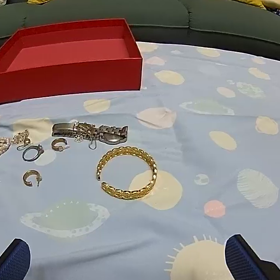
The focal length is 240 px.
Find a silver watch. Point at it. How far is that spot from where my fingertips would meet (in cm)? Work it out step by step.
Where the fingertips would meet: pixel (127, 233), depth: about 12.9 cm
Silver watch: pixel (113, 137), depth: about 25.6 cm
Ahead = object depth - fingertip depth = 25.6 - 12.9 = 12.7 cm
Right of the fingertips: about -1.4 cm
Down from the fingertips: about -7.0 cm
Total distance = sqrt(ahead^2 + right^2 + down^2) = sqrt(12.7^2 + (-1.4)^2 + (-7.0)^2) = 14.6 cm
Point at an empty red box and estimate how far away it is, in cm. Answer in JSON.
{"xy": [63, 77], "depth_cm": 29.3}
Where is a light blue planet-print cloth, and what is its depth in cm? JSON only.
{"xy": [261, 148], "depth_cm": 24.8}
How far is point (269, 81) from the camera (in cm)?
36.9
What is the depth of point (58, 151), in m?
0.246
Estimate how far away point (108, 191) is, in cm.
21.1
